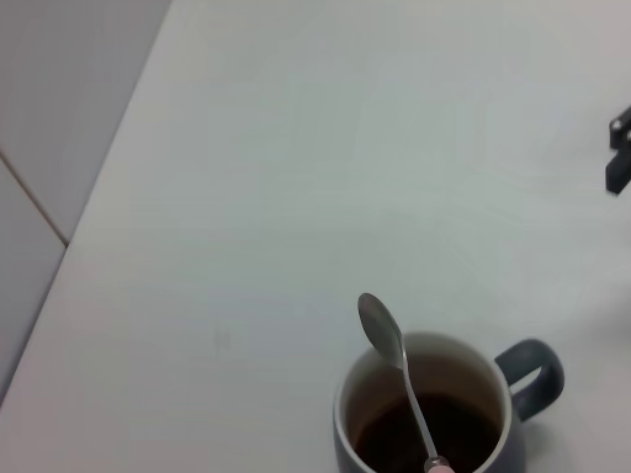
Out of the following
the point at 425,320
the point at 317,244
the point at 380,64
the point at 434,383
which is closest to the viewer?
the point at 434,383

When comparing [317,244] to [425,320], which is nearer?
[425,320]

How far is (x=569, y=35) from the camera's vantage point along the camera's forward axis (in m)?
0.591

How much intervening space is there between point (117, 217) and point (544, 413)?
1.089ft

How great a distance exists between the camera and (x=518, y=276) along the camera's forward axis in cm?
47.0

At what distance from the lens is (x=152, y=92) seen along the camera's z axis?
651 mm

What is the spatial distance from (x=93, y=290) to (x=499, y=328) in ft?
0.913

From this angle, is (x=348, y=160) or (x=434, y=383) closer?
(x=434, y=383)

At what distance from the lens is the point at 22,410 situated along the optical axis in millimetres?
480

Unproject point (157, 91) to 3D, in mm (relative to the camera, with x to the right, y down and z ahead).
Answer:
(-138, -127, 650)

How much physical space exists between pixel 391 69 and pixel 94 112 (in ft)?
0.787

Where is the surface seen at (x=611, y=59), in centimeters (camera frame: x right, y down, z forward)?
(21.7, -13.0, 56.6)

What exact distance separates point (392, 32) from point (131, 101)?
23.2cm

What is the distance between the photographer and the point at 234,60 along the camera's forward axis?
655mm

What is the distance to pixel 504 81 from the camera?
575mm

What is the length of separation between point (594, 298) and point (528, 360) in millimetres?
113

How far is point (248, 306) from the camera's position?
496mm

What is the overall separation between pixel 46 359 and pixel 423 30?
392 mm

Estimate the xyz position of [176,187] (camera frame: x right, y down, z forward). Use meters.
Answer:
(-0.107, -0.038, 0.575)

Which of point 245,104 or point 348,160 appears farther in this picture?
point 245,104

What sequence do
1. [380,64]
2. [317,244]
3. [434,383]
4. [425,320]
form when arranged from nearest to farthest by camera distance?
1. [434,383]
2. [425,320]
3. [317,244]
4. [380,64]

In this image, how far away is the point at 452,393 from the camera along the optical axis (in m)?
0.392

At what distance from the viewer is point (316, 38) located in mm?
651
